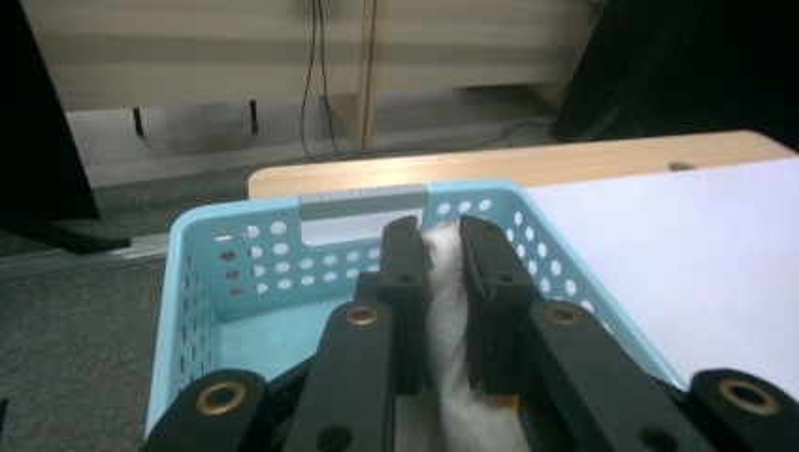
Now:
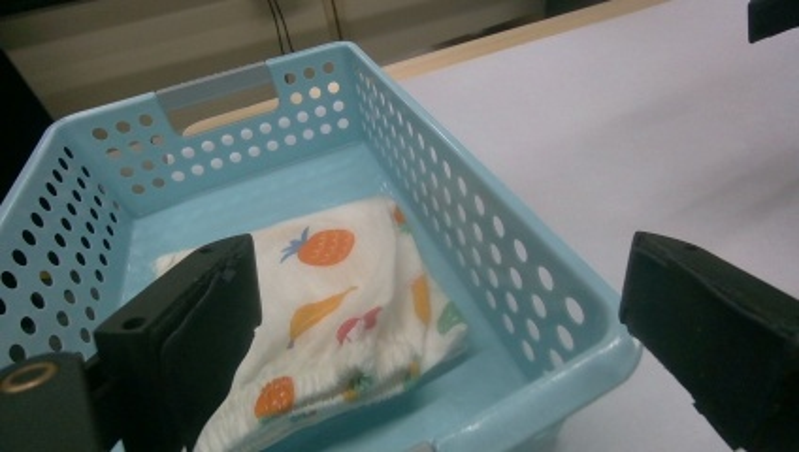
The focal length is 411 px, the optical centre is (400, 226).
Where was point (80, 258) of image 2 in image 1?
hidden
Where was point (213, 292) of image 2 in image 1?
on the gripper
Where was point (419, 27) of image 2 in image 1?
[448, 66]
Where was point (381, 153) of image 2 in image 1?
hidden
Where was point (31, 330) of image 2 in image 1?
out of view
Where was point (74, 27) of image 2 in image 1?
out of view
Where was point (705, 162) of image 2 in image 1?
out of view
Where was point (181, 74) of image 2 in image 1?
[199, 50]
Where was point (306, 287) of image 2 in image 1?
out of view
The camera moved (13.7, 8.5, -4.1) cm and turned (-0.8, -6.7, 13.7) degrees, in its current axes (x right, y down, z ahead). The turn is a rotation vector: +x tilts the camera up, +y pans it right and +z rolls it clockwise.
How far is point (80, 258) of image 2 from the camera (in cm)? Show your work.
In image 1: hidden, so can't triangulate
Depth: about 23.5 cm
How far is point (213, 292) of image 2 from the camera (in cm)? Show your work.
In image 1: it moves with the camera, so can't triangulate
Depth: about 7.5 cm
